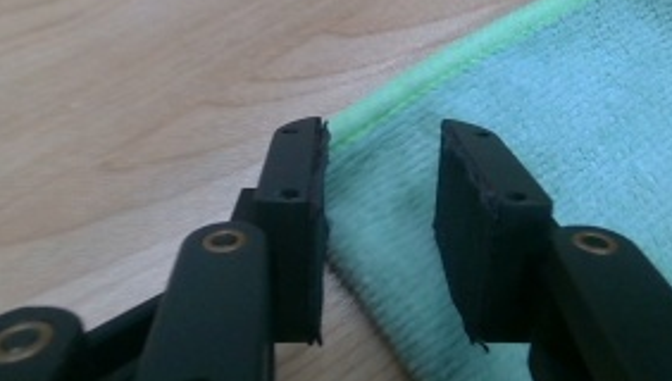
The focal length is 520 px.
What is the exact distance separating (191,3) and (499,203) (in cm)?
10.0

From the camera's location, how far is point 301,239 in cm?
7.6

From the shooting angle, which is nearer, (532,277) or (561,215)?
(532,277)

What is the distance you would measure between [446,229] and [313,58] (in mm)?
60

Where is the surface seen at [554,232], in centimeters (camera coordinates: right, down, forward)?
(3.1, 0.6, 7.4)

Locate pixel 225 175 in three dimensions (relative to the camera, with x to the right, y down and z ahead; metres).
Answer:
(-0.025, -0.004, 0.119)

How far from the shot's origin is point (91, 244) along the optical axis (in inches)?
4.44

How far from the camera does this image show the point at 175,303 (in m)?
0.06

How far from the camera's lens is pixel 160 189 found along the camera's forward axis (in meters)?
0.12

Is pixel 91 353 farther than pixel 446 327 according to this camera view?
No

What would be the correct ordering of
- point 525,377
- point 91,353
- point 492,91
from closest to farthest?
point 91,353 → point 525,377 → point 492,91

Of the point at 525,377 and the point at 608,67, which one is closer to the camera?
the point at 525,377

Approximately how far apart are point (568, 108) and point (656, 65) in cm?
3.0

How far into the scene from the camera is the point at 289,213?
0.07 meters

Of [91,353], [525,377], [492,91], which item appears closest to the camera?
[91,353]

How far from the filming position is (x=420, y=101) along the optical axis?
0.11 metres

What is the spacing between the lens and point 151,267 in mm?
112

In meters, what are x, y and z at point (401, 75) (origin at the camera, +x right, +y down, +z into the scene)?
(0.016, -0.029, 0.128)

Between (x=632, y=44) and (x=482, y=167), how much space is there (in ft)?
0.24

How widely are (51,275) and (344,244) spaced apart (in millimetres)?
63

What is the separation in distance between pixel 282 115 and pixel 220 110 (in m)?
0.01

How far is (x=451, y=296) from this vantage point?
0.09 m

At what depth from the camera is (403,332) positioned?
101mm
